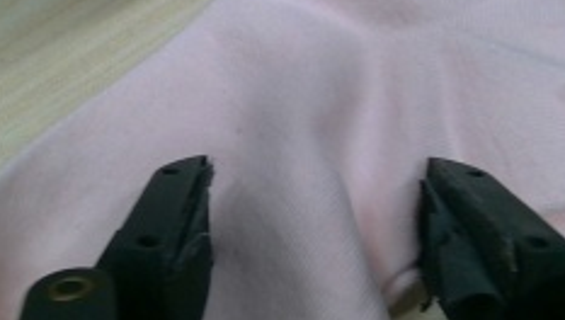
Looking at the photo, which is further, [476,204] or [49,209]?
[49,209]

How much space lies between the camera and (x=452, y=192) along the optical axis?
0.085 meters

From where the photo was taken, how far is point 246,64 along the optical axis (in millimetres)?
106

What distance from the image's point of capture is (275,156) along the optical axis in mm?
99

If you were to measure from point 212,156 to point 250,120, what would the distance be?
10 millimetres

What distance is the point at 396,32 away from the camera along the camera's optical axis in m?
0.116

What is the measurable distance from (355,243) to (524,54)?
2.40 inches

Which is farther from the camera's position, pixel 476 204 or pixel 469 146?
pixel 469 146

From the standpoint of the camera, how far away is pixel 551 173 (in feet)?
0.340

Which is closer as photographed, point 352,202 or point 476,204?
point 476,204

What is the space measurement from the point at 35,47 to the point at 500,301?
0.118 meters

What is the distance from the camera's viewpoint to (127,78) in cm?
11.9

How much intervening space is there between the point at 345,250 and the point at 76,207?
0.166ft

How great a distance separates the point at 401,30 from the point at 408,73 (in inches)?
0.45

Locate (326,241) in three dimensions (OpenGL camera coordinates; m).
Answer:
(0.008, -0.014, -0.093)

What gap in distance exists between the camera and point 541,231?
0.070 m

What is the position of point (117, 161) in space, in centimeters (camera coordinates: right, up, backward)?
(-3.2, 0.0, -10.1)

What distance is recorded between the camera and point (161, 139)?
0.334 ft

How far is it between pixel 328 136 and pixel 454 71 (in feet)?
0.105

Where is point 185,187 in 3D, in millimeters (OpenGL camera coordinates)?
(-15, -4, -84)

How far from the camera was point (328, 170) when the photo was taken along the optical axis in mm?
98
